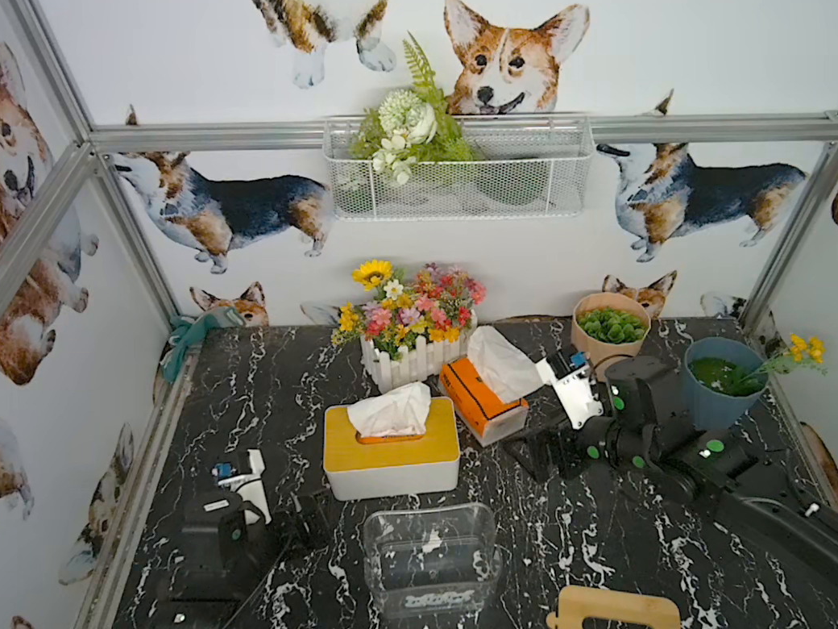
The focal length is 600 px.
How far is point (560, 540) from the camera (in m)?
0.940
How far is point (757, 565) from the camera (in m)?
0.913
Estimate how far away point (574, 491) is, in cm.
99.9
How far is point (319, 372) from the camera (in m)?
1.169
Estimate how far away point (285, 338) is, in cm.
122.7
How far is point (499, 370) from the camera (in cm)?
102.1
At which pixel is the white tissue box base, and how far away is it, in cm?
(391, 481), 96.4 cm
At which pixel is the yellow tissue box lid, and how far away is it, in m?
(441, 440), 0.961 m
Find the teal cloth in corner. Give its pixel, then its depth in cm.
(186, 329), 120.9 cm
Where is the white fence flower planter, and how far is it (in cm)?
(408, 326), 103.5 cm
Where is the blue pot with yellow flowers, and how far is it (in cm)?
(722, 380), 105.1 cm
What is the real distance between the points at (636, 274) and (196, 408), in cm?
89.0
